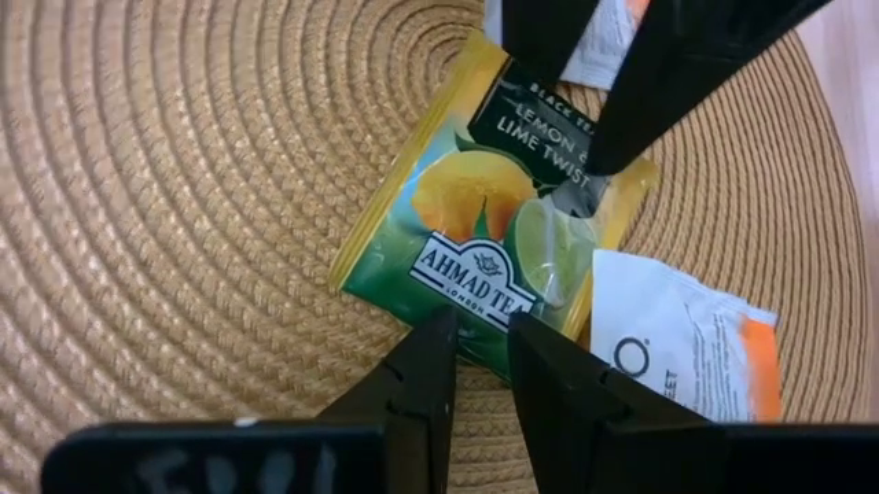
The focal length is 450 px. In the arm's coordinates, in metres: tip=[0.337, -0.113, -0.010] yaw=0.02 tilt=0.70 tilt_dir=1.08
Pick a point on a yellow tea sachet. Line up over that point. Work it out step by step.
Yellow tea sachet: pixel (489, 217)
Spot straight below the gripper: (484, 328)
Offset right in the image ≈ -0.004 m
Offset up in the image ≈ 0.025 m
Image right, in the arm's axes = (cos(yaw), sin(yaw)) = (cos(0.02), sin(0.02)) = (1.000, 0.020)
Image up, in the arm's axes = (-sin(yaw), cos(yaw)) = (-0.020, 1.000)
Move = offset right * image right + offset up * image up = -0.004 * (1.000, 0.020) + 0.025 * (-0.020, 1.000) = (-0.005, 0.025) m
Goal = tip + move = (0.337, -0.113) + (-0.005, 0.025) = (0.332, -0.088) m
Length of the move = sqrt((-0.005)^2 + 0.025^2) = 0.025 m
Lined up to begin with (within 0.02 m)? 0.025 >= 0.02, so no
